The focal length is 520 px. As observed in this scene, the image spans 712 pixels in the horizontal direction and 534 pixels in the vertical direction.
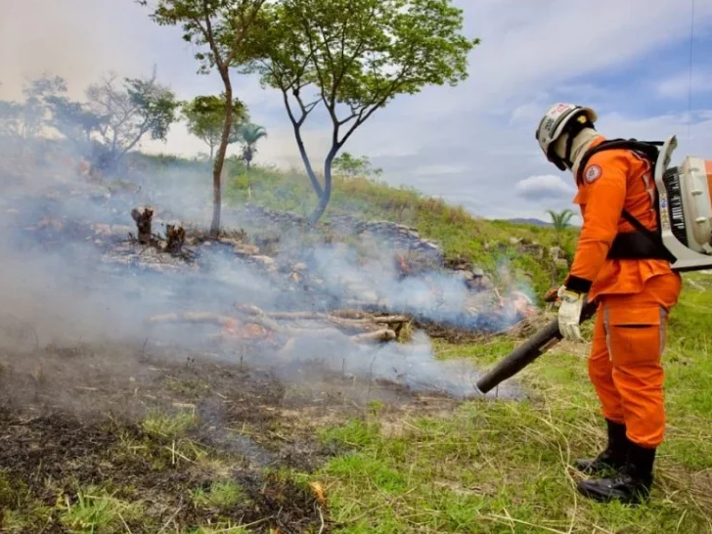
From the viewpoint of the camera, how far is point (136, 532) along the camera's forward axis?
221cm

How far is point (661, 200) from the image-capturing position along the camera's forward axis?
2903 millimetres

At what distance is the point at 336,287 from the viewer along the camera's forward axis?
9.10m

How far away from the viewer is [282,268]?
9.44 m

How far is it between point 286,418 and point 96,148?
17129 mm

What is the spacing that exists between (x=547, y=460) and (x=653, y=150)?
6.64 feet

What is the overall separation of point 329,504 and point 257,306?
4236 millimetres

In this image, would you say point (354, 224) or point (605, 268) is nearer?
point (605, 268)

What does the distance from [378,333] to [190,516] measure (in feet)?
12.9

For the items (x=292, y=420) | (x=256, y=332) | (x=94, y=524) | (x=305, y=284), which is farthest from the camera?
(x=305, y=284)

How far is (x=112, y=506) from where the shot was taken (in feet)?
7.65

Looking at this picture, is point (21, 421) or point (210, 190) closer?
point (21, 421)

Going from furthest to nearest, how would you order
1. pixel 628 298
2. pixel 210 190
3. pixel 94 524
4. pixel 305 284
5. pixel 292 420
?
pixel 210 190
pixel 305 284
pixel 292 420
pixel 628 298
pixel 94 524

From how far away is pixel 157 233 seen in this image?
33.0 feet

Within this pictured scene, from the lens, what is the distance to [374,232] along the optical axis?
50.2 ft

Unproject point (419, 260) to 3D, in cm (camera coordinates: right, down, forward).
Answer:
(157, -16, 1293)

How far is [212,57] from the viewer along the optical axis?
13.4m

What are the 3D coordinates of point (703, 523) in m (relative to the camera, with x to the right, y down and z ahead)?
(1.84, 1.36, 2.80)

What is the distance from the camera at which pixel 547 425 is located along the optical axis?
12.6ft

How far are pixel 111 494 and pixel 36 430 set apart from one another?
2.63ft

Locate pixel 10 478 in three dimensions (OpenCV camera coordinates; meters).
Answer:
(-1.63, 1.00, 2.40)

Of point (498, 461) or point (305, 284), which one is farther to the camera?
point (305, 284)

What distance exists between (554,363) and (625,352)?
3.36 m
